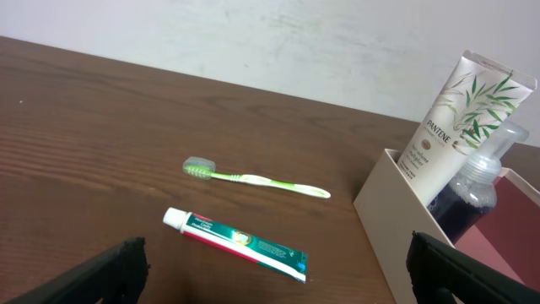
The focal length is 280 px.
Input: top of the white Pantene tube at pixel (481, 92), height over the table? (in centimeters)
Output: 20.8 cm
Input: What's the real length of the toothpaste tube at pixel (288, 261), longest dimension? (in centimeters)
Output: 14.4 cm
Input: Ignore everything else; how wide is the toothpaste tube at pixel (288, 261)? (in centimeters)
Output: 2.1 cm
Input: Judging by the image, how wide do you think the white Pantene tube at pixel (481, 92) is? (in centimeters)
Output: 5.4 cm
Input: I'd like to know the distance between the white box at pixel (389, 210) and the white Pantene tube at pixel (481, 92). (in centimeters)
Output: 13.5 cm
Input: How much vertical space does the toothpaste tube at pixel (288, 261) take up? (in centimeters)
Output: 1.9 cm
